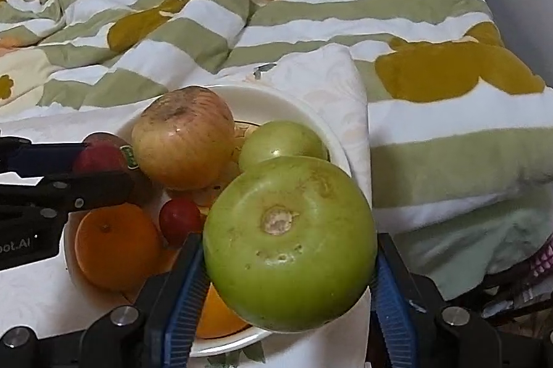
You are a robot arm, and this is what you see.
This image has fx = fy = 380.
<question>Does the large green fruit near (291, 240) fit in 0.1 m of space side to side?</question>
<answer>Yep</answer>
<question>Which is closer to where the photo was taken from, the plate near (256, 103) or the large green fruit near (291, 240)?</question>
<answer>The large green fruit is closest.</answer>
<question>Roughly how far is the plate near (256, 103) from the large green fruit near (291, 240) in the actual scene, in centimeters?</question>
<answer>roughly 20.5 cm</answer>
